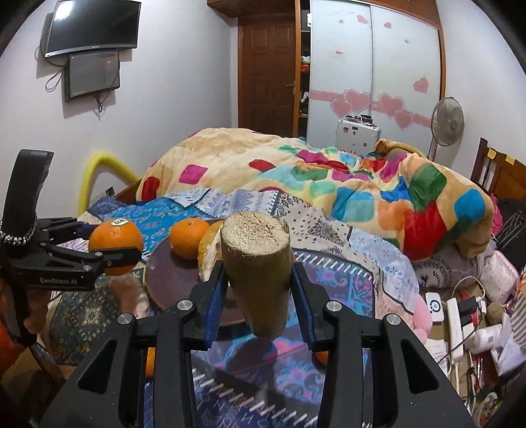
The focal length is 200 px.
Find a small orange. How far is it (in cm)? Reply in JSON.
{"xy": [187, 232], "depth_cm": 25.4}
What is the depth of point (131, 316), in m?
0.063
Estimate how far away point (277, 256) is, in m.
0.091
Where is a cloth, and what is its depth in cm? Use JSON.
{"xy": [391, 194], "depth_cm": 55.6}
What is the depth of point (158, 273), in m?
0.235
